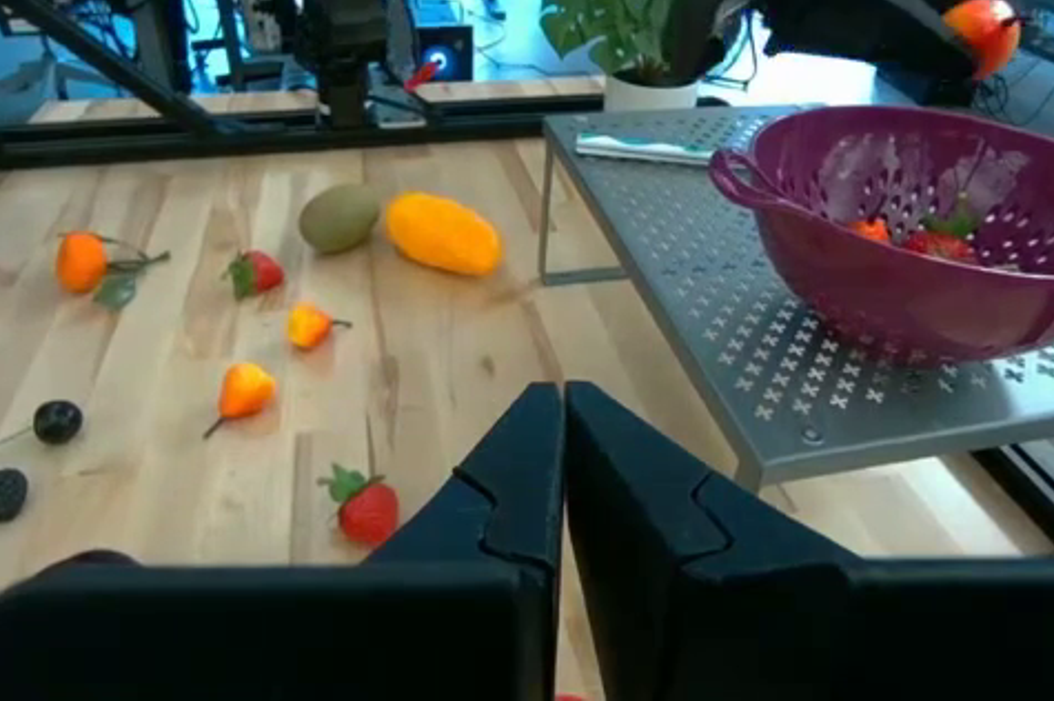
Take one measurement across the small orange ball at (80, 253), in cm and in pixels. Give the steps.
Real size ≈ 4.6 cm
Edges: (80, 231), (80, 291)
Size in the image = 291 - 231 = 60 px
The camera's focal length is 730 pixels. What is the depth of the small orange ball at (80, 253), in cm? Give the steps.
Distance = focal length × real size / size in the image = 730 × 4.6 / 60 = 56.0 cm
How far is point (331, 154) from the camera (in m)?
0.76
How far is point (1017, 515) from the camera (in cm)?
40.2
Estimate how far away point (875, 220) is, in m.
0.34
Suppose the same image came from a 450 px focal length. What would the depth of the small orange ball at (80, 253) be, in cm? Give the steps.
Distance = focal length × real size / size in the image = 450 × 4.6 / 60 = 34.5 cm
